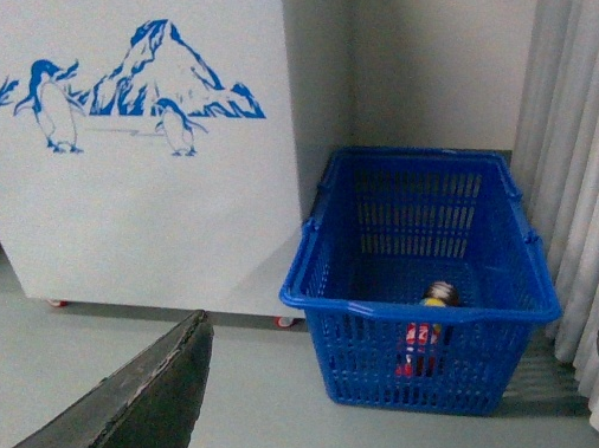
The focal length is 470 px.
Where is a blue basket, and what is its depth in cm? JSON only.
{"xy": [405, 218], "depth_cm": 97.4}
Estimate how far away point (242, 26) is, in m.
0.56
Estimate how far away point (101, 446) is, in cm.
6.6
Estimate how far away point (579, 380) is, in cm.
73.0
